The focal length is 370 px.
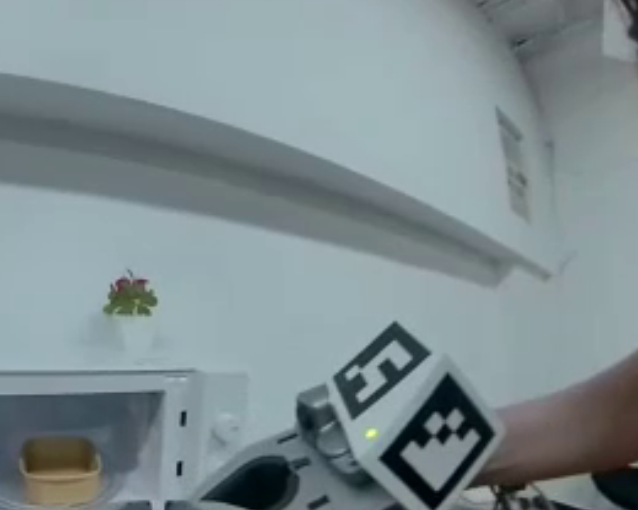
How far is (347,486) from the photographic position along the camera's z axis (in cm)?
18.2

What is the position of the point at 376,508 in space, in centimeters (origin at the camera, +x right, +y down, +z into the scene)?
(3.6, 11.7, 16.3)

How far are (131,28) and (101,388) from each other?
0.722 m

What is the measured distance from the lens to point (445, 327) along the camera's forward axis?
5.439 ft

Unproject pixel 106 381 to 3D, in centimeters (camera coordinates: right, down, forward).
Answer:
(-26.0, 16.2, 39.9)

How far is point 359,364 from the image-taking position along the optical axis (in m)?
0.223

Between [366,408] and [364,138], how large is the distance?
1.038 m

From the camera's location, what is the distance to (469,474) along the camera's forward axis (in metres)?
0.179

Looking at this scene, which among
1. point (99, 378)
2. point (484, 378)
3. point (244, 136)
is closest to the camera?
point (99, 378)

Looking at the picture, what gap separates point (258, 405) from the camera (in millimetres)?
941

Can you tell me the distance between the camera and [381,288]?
1.352 meters

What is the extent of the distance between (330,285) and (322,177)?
0.317 m

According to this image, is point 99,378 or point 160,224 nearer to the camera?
point 99,378

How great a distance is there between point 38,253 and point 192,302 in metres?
0.376

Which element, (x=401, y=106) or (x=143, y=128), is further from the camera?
(x=401, y=106)

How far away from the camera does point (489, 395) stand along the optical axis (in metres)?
2.000

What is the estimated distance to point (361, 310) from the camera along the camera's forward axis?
4.160ft

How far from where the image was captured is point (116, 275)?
2.330 feet

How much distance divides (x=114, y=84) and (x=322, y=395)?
2.261 ft

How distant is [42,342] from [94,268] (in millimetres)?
195

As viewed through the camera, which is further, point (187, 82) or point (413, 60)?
point (413, 60)

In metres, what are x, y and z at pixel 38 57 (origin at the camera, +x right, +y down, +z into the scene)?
(-0.464, -0.395, 0.516)

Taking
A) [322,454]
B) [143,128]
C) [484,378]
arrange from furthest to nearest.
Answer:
[484,378] > [143,128] > [322,454]
